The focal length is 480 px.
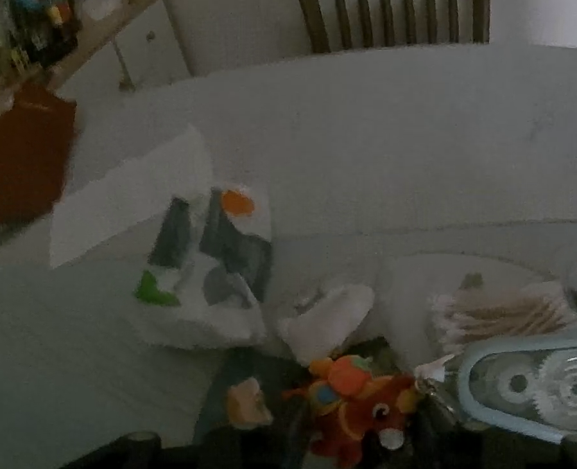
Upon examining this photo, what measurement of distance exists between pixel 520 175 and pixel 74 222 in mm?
375

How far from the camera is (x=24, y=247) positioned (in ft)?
1.349

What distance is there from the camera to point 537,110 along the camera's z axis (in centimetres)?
36.3

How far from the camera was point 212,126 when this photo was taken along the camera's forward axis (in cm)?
46.3

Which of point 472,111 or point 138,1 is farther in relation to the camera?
point 138,1

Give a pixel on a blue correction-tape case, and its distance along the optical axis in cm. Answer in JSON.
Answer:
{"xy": [543, 386], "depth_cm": 17.6}

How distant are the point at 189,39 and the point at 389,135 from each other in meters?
0.988

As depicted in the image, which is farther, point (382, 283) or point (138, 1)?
point (138, 1)

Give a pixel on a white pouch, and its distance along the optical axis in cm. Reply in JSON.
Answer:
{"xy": [328, 312], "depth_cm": 22.9}

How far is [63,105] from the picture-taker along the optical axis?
56.5 centimetres

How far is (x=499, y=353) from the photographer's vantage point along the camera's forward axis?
0.187 metres

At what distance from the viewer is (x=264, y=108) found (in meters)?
0.460

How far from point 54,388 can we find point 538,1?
122.9 centimetres

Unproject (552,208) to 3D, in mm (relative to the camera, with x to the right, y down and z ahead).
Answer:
(172, -21, 281)

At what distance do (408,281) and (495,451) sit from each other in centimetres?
19.2

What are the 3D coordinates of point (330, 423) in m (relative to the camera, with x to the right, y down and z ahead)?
(0.011, 0.055, 0.132)

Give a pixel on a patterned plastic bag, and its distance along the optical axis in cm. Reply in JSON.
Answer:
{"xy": [203, 274], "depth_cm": 24.8}

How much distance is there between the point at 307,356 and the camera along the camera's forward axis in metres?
0.217

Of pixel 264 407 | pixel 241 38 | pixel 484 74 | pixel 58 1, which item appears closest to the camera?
pixel 264 407

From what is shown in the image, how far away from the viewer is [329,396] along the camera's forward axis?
0.442ft
